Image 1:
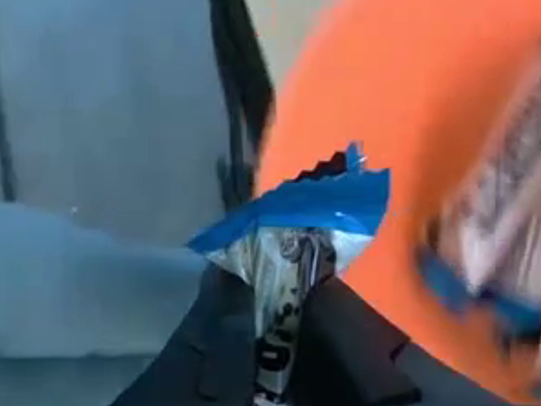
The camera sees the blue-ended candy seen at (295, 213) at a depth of 9.6 centimeters.
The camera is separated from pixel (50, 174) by 185.2 centimeters.
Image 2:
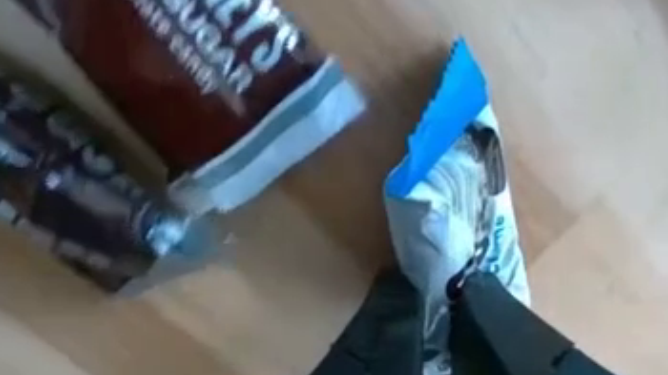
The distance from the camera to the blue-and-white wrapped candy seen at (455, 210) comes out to 9.8 centimeters.
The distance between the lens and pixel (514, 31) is 10.2 centimeters.
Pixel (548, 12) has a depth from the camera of 10.3 centimeters.
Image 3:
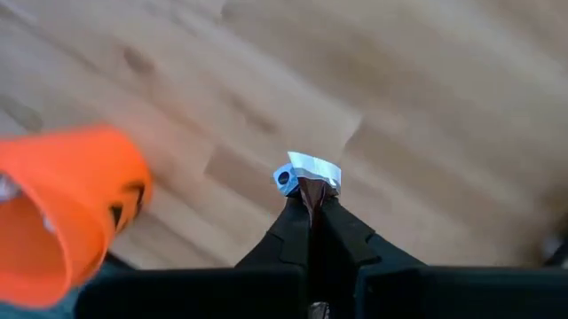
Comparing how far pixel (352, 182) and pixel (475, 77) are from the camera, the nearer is pixel (475, 77).
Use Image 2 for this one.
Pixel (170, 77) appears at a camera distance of 8.0 centimeters.
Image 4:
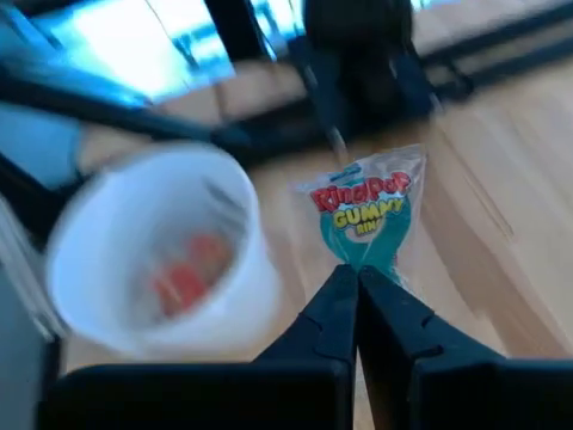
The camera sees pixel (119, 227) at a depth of 31.7 centimeters.
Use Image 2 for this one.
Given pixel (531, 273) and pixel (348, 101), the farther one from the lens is pixel (531, 273).
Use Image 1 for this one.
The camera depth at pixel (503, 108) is 18.0 centimeters.
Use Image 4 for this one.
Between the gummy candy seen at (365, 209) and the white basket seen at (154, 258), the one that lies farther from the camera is the white basket.
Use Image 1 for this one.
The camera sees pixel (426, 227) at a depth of 20.0 centimeters.
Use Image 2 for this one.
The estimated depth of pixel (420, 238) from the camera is 9.7 centimeters.
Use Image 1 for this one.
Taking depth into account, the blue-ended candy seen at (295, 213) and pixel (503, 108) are 11.0 centimeters apart.
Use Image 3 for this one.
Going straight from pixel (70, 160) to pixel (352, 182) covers 23.7 centimeters.
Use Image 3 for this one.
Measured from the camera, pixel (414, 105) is 22.6 centimeters away.
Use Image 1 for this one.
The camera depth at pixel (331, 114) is 16.6 centimeters.
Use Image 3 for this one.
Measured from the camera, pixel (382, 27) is 21.1 centimeters away.
